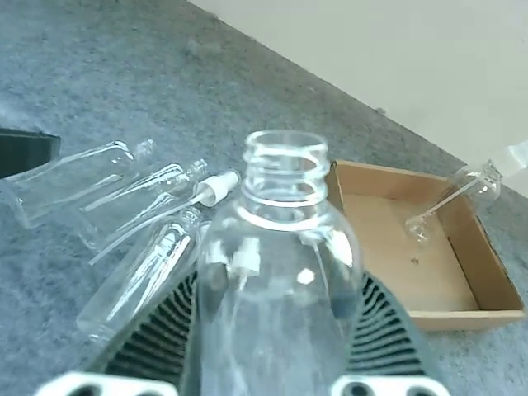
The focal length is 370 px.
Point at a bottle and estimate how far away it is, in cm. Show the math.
Pixel: (162, 259)
Edge pixels: (86, 333), (201, 219)
Size in the image = √((201 - 86)² + (333 - 219)²) = 162 px
True size ≈ 11.5 cm
Depth = focal length × true size / size in the image = 370 × 11.5 / 162 = 26.3 cm
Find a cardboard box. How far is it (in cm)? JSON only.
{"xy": [451, 284], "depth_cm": 36.2}
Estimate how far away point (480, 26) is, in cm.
40.7
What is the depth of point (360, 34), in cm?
46.5
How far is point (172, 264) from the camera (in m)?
0.276
